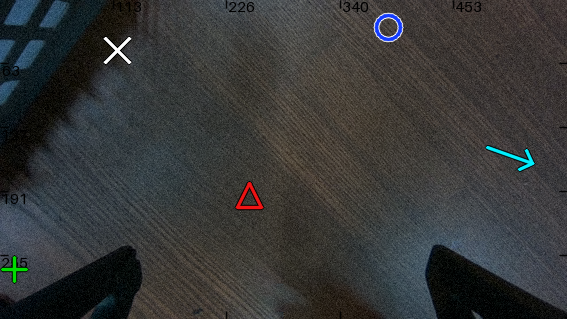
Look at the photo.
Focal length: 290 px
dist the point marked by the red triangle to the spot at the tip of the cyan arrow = 23.6 cm
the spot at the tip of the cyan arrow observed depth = 23.1 cm
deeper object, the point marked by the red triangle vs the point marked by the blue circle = the point marked by the red triangle
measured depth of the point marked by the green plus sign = 31.2 cm
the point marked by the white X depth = 23.1 cm
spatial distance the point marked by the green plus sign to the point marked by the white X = 27.5 cm
